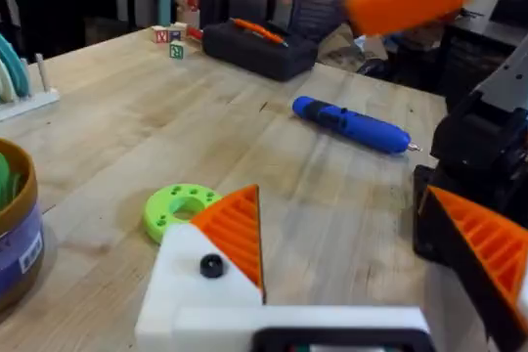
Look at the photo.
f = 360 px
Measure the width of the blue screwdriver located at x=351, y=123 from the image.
0.047 meters

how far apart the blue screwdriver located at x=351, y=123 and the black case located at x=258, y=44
0.305 meters

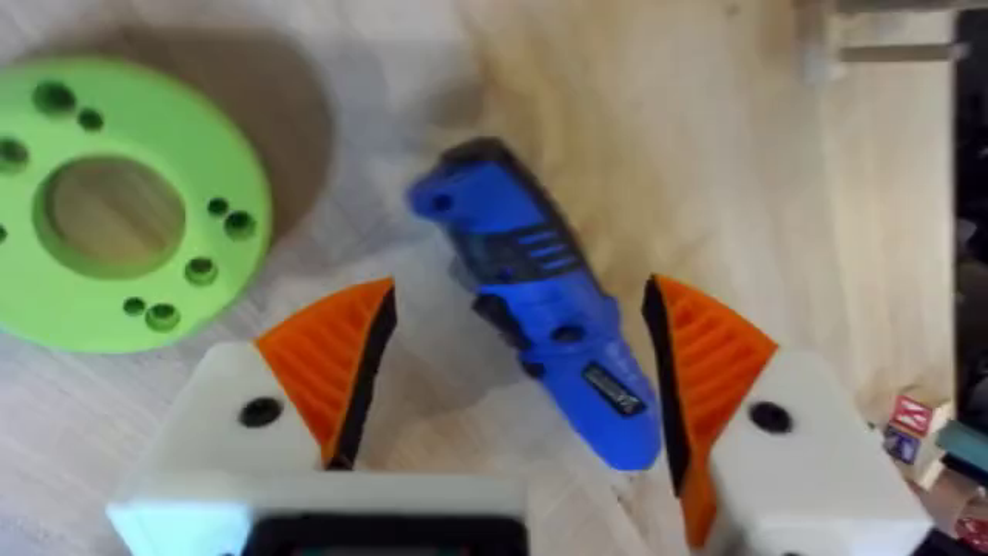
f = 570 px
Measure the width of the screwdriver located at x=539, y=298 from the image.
0.046 meters

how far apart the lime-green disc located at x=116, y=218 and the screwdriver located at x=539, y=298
0.151 meters

